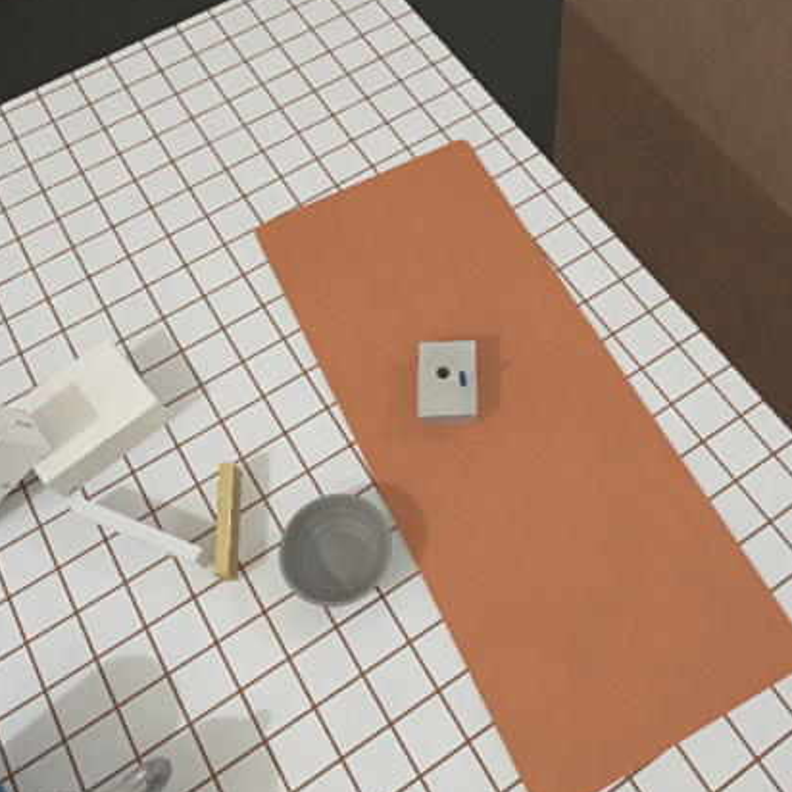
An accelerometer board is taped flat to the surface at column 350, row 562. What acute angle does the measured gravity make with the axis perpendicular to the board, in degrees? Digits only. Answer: 1
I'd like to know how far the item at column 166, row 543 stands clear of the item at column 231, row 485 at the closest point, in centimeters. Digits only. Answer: 0.9
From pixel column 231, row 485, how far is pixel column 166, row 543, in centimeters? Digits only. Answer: 6.0
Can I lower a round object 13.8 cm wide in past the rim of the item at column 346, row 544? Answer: no
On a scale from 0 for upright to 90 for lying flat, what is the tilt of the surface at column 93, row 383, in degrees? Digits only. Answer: 90
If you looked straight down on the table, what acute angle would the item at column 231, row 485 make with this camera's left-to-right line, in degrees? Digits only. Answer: 87
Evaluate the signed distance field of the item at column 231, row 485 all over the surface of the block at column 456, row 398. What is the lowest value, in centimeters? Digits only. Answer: 14.4
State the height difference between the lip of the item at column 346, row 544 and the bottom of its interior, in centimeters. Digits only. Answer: 2.3
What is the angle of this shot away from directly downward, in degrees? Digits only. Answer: 25
